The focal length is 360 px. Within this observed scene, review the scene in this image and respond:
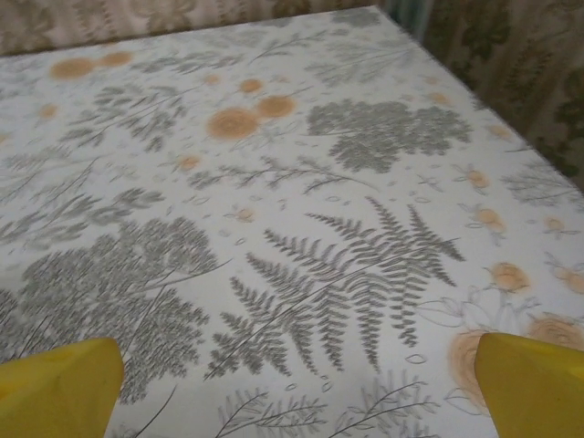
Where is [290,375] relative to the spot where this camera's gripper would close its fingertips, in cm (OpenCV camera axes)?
(-0.3, 3.9, 7.7)

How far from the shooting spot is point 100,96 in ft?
1.01

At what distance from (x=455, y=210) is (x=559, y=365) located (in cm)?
17.3

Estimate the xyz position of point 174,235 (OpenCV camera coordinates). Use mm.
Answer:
(-74, 11, 219)

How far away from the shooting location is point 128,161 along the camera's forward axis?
0.26 meters

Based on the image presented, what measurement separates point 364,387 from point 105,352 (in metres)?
0.12

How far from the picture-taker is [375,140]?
27.5 centimetres

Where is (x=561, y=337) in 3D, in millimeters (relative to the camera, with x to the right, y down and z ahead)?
(138, 61, 182)

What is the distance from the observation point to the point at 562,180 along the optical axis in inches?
9.88

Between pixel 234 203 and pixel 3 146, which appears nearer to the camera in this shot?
pixel 234 203

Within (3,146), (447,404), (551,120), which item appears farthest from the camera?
(551,120)

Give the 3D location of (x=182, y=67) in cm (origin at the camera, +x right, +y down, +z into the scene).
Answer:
(-10.7, -14.5, 33.8)

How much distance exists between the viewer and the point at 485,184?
0.25 metres

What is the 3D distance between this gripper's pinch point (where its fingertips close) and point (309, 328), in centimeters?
9.4

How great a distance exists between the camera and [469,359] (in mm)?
175

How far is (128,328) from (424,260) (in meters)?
0.17

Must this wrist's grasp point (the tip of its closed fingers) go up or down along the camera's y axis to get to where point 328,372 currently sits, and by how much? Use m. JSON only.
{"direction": "down", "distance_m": 0.039}

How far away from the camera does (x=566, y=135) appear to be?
30.2 cm

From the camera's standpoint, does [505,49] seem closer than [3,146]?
No

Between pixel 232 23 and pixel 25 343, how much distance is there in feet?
1.21

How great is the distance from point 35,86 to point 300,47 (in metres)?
0.25

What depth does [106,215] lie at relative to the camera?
0.23m

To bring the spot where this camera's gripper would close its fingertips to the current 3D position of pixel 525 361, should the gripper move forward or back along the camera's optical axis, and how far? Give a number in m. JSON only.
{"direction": "back", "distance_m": 0.018}

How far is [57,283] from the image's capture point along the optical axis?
19.8 centimetres

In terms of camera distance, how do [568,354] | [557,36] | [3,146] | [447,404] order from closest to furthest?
[568,354] → [447,404] → [3,146] → [557,36]

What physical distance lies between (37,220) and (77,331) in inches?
3.49
